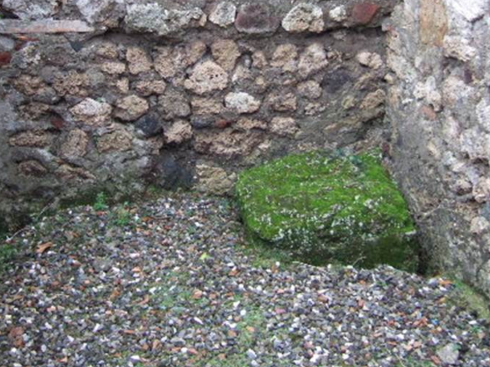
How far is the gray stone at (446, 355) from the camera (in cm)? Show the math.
Opposite edges: (436, 353), (460, 353)
Real size ≈ 8.5 cm
Size in the image = 460 - 436 = 24 px
Focal length ≈ 720 px
Distance from the camera = focal length × real size / size in the image = 720 × 8.5 / 24 = 255.0 cm
